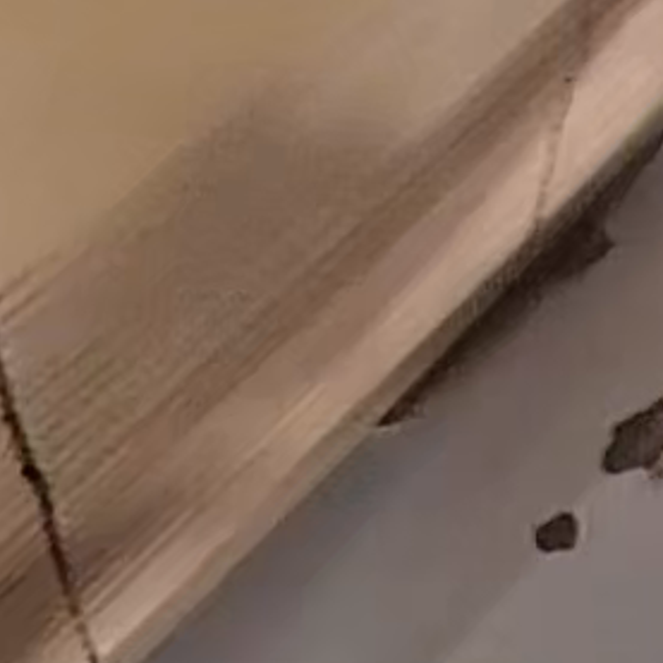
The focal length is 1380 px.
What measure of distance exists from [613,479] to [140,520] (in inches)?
7.46

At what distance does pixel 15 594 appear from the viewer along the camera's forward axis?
1.562ft

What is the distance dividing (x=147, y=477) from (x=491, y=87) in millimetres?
199

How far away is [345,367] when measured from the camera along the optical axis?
590 mm

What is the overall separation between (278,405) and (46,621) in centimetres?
12.2

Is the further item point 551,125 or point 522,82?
point 551,125

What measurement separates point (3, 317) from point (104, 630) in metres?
0.225

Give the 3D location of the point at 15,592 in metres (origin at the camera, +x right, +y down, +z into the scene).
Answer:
(-0.107, 0.089, 0.475)

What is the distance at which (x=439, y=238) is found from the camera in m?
0.586

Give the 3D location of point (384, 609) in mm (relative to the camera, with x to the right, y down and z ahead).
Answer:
(22, 115, 573)

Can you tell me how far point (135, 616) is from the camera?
0.575 metres

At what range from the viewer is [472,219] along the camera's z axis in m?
0.605

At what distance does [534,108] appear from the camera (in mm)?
584

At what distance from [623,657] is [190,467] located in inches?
6.97

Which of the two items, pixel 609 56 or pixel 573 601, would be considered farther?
pixel 609 56

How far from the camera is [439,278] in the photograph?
0.615m

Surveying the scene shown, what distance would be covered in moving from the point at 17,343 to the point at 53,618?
0.552 ft

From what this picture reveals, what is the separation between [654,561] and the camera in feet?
1.756

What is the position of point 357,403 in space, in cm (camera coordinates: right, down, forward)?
(1.2, 3.2, 62.3)

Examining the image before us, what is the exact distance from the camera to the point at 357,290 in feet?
1.814
